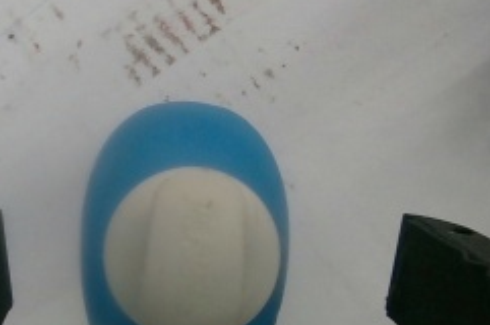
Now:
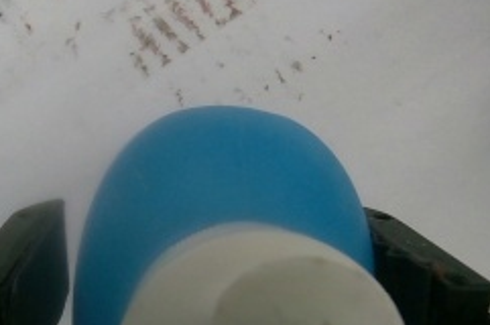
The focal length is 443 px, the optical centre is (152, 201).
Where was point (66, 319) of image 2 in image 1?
[73, 299]
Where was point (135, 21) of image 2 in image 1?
[128, 38]
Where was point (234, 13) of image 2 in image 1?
[213, 29]
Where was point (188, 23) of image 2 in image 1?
[174, 39]
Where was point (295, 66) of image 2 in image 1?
[268, 73]
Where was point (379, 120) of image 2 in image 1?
[342, 118]
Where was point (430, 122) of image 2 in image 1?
[387, 119]
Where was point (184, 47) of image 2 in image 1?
[170, 60]
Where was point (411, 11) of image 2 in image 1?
[367, 23]
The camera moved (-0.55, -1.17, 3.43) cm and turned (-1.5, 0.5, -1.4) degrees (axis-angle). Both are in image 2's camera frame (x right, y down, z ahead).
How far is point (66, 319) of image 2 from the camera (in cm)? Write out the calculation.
Same point in image 1: (73, 299)
Lens distortion: small
Without the rotation = (73, 299) rotated by (1.5, -0.5, 1.4) degrees = (67, 285)
Parallax in y = 285 - 319 = -34 px
Pixels from centre = 285 - 201 = 84 px
Depth = (focal length · move down - pixels from centre · move ahead) / parallax = (443 · (-1.17) - 84 · 3.43) / (-34) = (-518.31 - 288.12) / (-34) = -806.43 / (-34) = 23.7 cm
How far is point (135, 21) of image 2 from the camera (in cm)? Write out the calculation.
Same point in image 1: (128, 38)
Lens distortion: small
Without the rotation = (128, 38) rotated by (1.5, -0.5, 1.4) degrees = (128, 24)
Parallax in x = 128 - 135 = -7 px, too small to triangulate
Depth ≈ 22.8 cm
